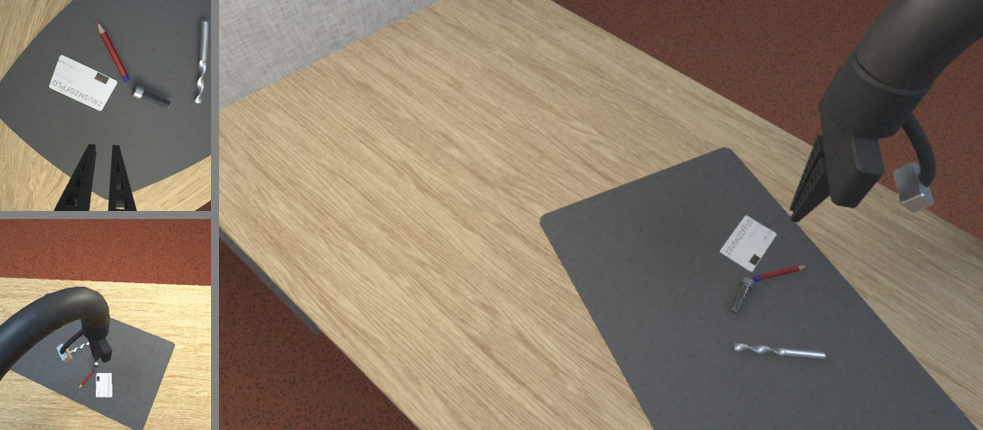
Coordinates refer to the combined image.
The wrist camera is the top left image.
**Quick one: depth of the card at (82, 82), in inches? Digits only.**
9.3

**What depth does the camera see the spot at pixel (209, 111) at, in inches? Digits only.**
9.5

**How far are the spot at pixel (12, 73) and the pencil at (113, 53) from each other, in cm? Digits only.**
15.8

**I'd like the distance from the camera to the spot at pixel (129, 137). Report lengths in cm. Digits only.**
27.9

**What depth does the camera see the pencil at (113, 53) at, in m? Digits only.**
0.204

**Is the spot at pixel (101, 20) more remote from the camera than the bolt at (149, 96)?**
No

